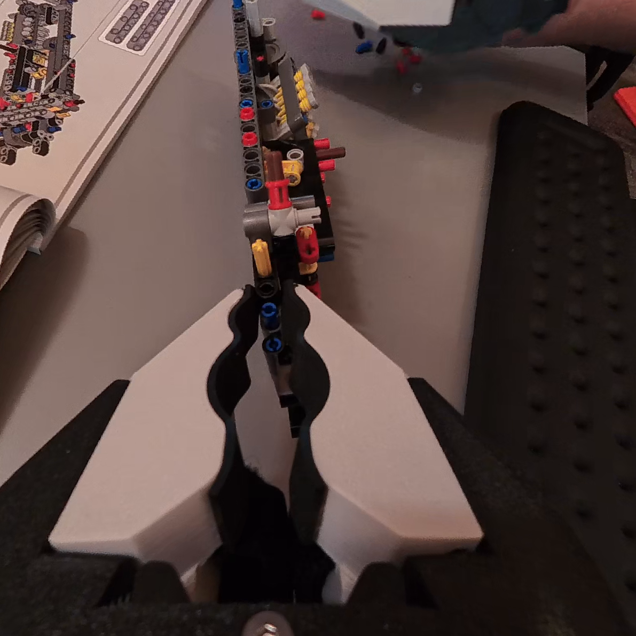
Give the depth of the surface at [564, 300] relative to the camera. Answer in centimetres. Estimated at 26.4 cm.
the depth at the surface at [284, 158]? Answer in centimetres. Close to 19.9 cm.
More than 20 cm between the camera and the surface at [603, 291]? yep
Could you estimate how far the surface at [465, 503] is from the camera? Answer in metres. 0.071 m, roughly.
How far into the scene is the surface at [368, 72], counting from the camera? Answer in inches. Estimated at 14.0 in.
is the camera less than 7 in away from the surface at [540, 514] yep
